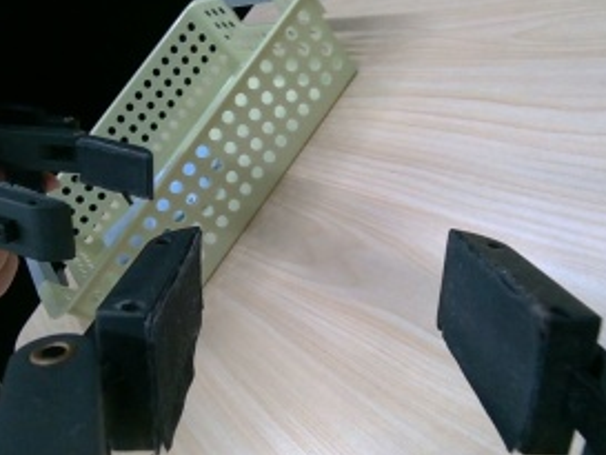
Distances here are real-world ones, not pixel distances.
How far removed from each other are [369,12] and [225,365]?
12.68 inches

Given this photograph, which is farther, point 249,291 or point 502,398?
point 249,291

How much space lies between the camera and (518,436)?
0.248 ft

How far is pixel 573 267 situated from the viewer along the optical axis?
0.212 meters

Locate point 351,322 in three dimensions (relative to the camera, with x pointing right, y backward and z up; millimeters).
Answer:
(26, -266, -52)

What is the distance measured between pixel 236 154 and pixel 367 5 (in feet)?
0.670

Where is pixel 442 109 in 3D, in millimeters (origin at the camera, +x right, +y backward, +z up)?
(88, -310, 74)

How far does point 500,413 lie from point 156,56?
483mm

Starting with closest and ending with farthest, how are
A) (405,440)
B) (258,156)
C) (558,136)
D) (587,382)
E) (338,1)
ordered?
1. (587,382)
2. (405,440)
3. (558,136)
4. (258,156)
5. (338,1)

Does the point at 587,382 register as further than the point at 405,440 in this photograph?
No

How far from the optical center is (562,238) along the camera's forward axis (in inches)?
8.72

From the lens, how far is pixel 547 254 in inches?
8.74

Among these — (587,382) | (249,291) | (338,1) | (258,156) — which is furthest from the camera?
(338,1)

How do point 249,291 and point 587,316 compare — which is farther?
point 249,291

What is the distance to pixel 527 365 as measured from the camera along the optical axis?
0.073 m

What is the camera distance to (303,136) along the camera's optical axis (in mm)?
374

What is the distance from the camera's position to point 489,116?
0.284 metres

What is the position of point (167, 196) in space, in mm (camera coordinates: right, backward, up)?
(-91, -317, 21)

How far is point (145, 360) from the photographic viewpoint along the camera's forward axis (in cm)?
6.8

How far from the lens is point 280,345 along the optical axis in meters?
0.289

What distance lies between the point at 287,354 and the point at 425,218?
11.1cm

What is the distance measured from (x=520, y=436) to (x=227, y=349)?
0.257 m

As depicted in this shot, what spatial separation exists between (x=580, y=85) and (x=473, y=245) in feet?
0.698
